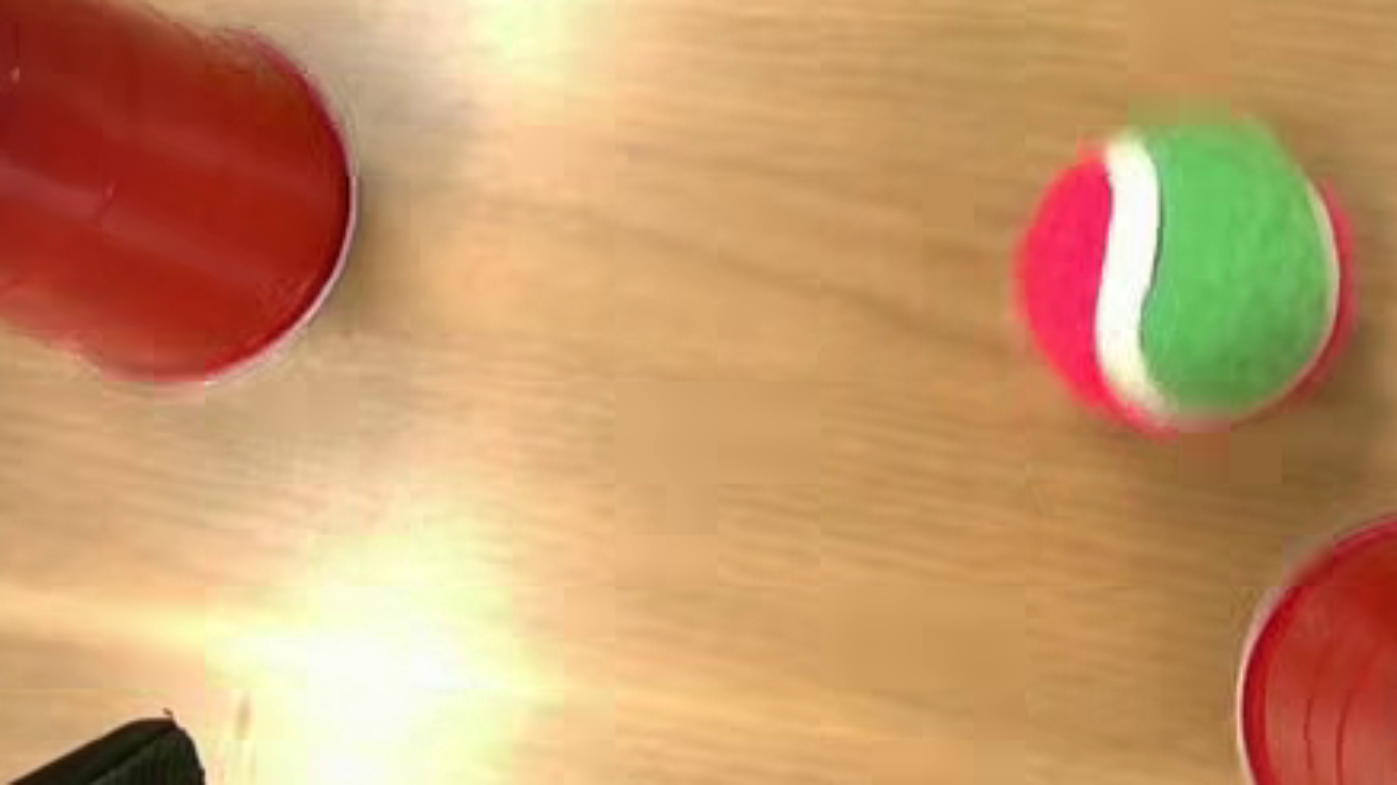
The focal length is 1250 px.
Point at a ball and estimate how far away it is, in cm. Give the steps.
Pixel: (1183, 270)
Opposite edges: (1058, 373), (1312, 183)
Apparent size = √((1312 − 1058)² + (373 − 183)²) = 317 px
Actual size ≈ 6.1 cm
Distance from the camera = focal length × actual size / apparent size = 1250 × 6.1 / 317 = 24.1 cm
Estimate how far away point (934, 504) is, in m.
0.294
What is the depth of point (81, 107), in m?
0.239
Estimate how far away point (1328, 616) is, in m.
0.256
